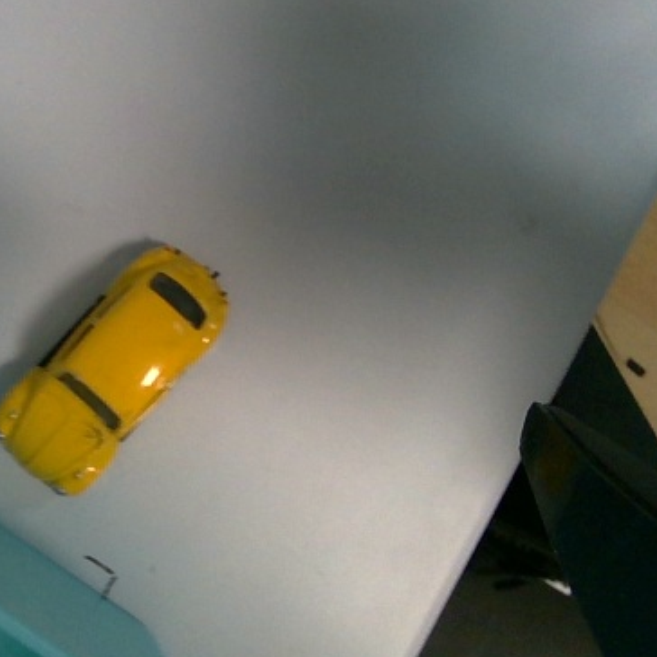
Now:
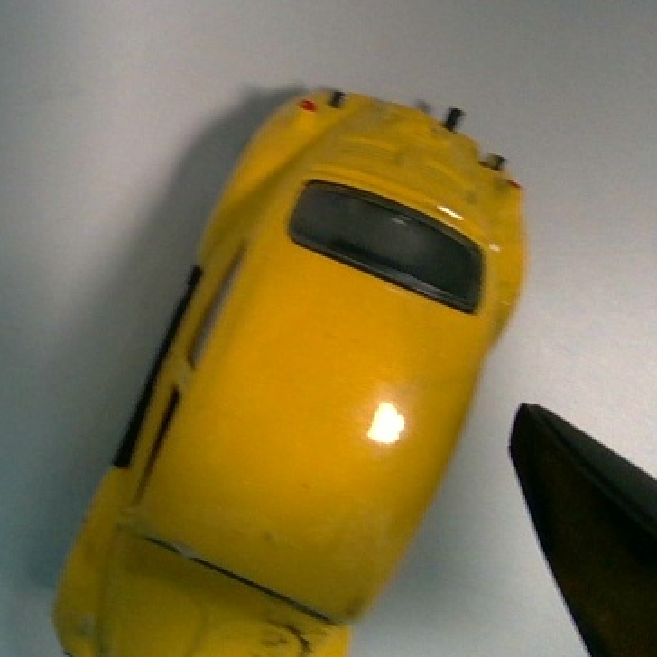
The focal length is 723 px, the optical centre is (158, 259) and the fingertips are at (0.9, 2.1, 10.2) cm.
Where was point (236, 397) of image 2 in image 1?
[115, 331]
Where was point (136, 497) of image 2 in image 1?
[61, 361]
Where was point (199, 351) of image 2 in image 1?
[104, 314]
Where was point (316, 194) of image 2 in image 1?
[161, 277]
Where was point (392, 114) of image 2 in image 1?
[194, 264]
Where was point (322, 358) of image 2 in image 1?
[146, 328]
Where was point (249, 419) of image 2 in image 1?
[116, 340]
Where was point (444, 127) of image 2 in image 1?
[211, 276]
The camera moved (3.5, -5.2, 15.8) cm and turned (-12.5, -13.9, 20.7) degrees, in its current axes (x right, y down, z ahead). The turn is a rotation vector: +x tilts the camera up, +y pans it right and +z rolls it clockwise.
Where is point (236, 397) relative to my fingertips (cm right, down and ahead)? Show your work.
Match in image 1: (115, 331)
Lens distortion: small
Corrected for the turn = (115, 331) rotated by (12.5, 13.9, -20.7) degrees = (289, 154)
Parallax in y = 154 - 397 = -243 px
Pixels from centre = 154 - 259 = -105 px
Depth = (focal length · move down - pixels from centre · move ahead) / parallax = (723 · (-5.2) - (-105) · 15.8) / (-243) = (-3759.6 - (-1659)) / (-243) = -2100.6 / (-243) = 8.6 cm
Right of the camera = (x - centre x) · depth / focal length = (236 - 158) · 8.6 / 723 = 0.9 cm
Down from the camera = (y - centre y) · depth / focal length = (397 - 259) · 8.6 / 723 = 1.6 cm
From the fingertips = (right, down, depth) - fingertips = (0.9, 1.6, 8.6) - (0.9, 2.1, 10.2) = (0.0, -0.5, -1.6) cm
Between the fingers? maybe
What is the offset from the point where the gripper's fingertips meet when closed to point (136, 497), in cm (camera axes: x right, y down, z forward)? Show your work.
Match in image 1: (61, 361)
Lens distortion: small
Corrected for the turn = (61, 361) rotated by (12.5, 13.9, -20.7) degrees = (248, 201)
Parallax in y = 201 - 497 = -296 px
Pixels from centre = 201 - 259 = -58 px
Depth = (focal length · move down - pixels from centre · move ahead) / parallax = (723 · (-5.2) - (-58) · 15.8) / (-296) = (-3759.6 - (-916.4)) / (-296) = -2843.2 / (-296) = 9.6 cm
Right of the camera = (x - centre x) · depth / focal length = (136 - 158) · 9.6 / 723 = -0.3 cm
Down from the camera = (y - centre y) · depth / focal length = (497 - 259) · 9.6 / 723 = 3.2 cm
From the fingertips = (right, down, depth) - fingertips = (-0.3, 3.2, 9.6) - (0.9, 2.1, 10.2) = (-1.2, 1.1, -0.6) cm
Between the fingers? yes
